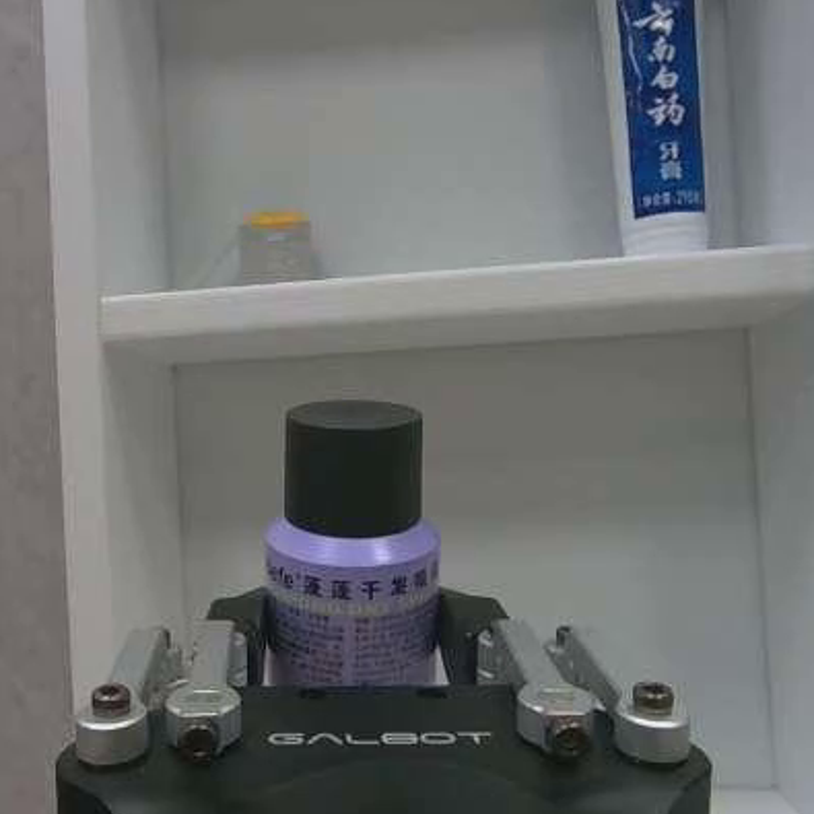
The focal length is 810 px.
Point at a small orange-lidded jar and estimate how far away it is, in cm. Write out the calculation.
Position in the image: (277, 248)
Endpoints: (235, 250), (313, 244)
Apparent size = √((313 - 235)² + (250 - 244)²) = 78 px
Actual size ≈ 3.4 cm
Distance = focal length × actual size / apparent size = 810 × 3.4 / 78 = 35.3 cm
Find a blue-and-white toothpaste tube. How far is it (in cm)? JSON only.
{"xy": [656, 89], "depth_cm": 32.5}
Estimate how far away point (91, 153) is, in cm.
30.7
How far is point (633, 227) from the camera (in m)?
0.33
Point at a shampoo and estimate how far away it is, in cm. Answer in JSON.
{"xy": [351, 553], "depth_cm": 18.1}
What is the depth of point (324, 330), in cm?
31.0
